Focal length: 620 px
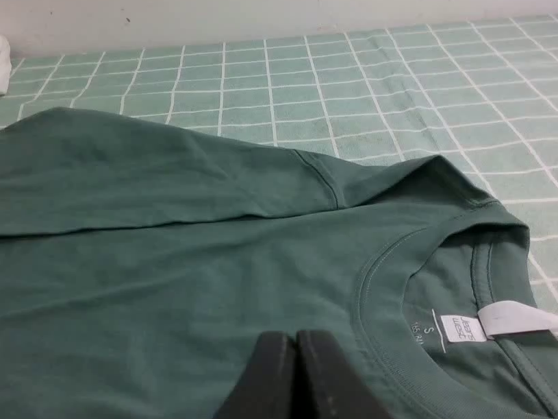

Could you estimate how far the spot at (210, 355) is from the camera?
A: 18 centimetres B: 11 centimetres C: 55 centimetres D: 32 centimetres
D
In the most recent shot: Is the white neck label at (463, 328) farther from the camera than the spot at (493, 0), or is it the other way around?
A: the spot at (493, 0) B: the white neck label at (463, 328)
A
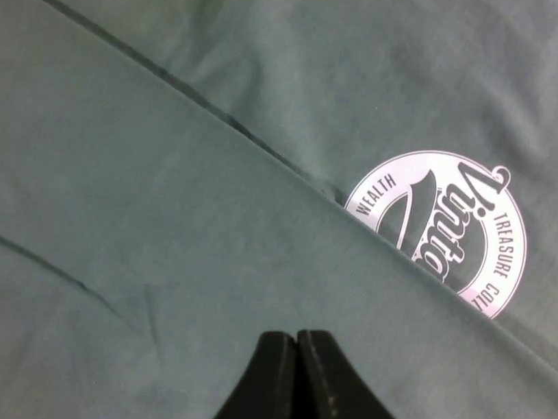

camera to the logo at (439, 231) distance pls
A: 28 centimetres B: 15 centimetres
A
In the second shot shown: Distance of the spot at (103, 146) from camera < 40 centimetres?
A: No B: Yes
B
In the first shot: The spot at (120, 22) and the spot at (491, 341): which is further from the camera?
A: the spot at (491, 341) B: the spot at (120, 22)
B
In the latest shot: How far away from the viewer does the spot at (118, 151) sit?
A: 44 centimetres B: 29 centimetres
B
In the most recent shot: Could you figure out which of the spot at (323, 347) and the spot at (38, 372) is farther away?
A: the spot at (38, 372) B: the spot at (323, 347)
A
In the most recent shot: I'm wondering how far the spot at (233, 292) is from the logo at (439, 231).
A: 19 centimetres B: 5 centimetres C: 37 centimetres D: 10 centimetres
D
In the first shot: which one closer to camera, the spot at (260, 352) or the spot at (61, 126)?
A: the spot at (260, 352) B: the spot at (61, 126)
A
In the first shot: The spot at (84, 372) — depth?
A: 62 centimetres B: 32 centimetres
B
